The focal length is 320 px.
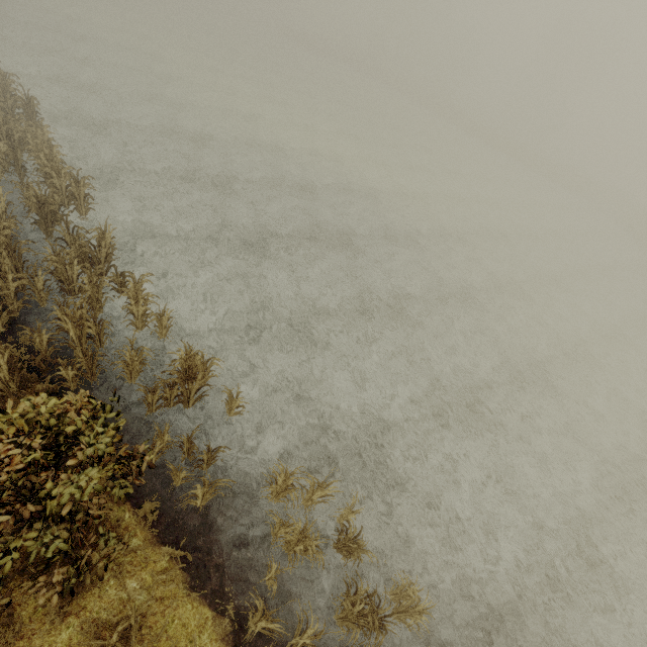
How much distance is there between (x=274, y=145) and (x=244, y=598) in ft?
81.1

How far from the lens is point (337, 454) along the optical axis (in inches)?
365

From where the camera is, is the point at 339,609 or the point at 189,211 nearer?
the point at 339,609

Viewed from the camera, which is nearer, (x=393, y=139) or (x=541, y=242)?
(x=541, y=242)

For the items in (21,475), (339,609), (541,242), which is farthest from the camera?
(541,242)

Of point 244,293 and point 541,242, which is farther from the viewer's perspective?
point 541,242

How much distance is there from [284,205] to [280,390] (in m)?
11.4

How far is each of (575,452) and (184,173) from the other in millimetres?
21434

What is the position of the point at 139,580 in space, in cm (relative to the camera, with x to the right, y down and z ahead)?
(-338, 471, 592)

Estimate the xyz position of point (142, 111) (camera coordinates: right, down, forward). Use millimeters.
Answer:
(-11114, -12971, 19812)

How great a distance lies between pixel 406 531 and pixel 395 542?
455 mm

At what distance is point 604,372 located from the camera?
55.6 ft

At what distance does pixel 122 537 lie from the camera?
652 cm

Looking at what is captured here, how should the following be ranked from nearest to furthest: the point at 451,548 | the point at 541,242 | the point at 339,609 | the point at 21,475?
1. the point at 21,475
2. the point at 339,609
3. the point at 451,548
4. the point at 541,242

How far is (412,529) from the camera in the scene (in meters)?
8.59

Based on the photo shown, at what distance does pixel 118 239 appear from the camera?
36.4 ft

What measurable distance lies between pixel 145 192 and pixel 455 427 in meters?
16.1

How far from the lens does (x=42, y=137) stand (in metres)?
13.0

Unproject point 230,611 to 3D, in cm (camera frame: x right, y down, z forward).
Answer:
(-180, 561, 630)

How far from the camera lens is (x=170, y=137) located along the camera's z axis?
18656 mm
